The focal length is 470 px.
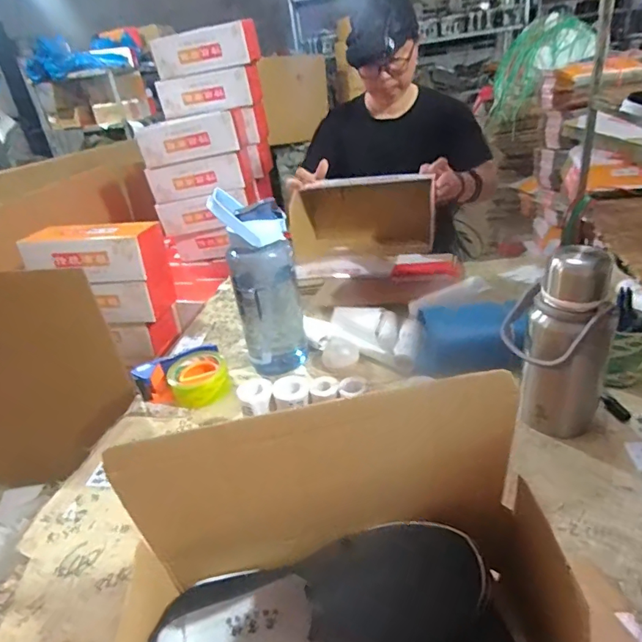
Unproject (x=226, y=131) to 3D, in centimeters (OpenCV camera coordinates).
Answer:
(-28.0, -56.1, 138.2)

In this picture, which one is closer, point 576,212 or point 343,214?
point 343,214

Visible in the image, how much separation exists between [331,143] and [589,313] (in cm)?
106.7

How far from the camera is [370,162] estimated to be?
1430 millimetres

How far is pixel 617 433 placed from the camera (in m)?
0.613

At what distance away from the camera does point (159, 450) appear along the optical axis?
30.5 cm

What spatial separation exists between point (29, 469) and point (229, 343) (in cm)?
124.9

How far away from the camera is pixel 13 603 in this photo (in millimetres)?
515

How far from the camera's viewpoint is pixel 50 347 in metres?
1.594

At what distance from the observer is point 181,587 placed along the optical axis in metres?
0.396

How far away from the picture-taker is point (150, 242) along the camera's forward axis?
1.146 metres

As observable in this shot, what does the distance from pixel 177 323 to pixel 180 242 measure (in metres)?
0.342

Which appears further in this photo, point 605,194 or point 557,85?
point 557,85

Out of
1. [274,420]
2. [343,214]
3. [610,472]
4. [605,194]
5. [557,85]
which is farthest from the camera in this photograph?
[557,85]

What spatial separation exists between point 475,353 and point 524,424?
148 millimetres

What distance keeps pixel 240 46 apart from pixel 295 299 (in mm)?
1044

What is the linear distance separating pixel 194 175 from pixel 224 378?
0.901m

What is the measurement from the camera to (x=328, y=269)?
127.0 centimetres

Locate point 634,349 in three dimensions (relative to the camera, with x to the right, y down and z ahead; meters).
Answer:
(0.447, 0.041, 0.665)

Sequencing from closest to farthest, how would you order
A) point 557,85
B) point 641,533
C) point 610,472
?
point 641,533, point 610,472, point 557,85

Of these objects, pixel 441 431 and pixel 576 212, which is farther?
pixel 576 212

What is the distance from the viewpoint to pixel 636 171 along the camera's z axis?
4.758ft

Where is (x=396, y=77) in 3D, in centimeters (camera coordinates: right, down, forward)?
(19.5, -62.8, 120.3)
